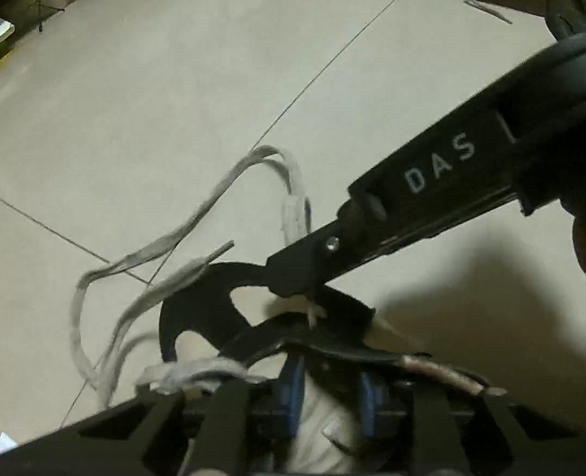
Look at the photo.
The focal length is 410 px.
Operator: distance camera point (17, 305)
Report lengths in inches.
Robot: Around 10.6 in
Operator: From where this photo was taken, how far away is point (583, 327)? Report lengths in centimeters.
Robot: Around 19.4 cm
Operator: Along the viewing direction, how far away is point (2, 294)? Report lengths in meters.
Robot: Around 0.280 m
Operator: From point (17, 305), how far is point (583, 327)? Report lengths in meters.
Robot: Around 0.406 m
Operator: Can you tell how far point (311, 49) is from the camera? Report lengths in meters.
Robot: Around 0.425 m
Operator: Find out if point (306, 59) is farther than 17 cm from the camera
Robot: Yes
